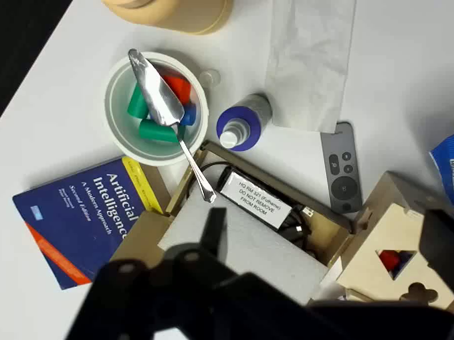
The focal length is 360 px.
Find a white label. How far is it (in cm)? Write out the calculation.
Pixel: (241, 191)
Edges: (226, 182), (285, 218)
Span in pixels = sqrt((285 - 226)^2 + (218 - 182)^2) = 69 px
True span: about 10.2 cm
Distance = focal length * true span / span in pixels = 360 * 10.2 / 69 = 53.2 cm
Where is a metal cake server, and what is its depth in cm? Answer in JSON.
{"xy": [166, 110], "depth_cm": 48.9}
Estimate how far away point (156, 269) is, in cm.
11.6
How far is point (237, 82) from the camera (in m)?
0.522
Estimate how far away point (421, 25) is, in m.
0.462
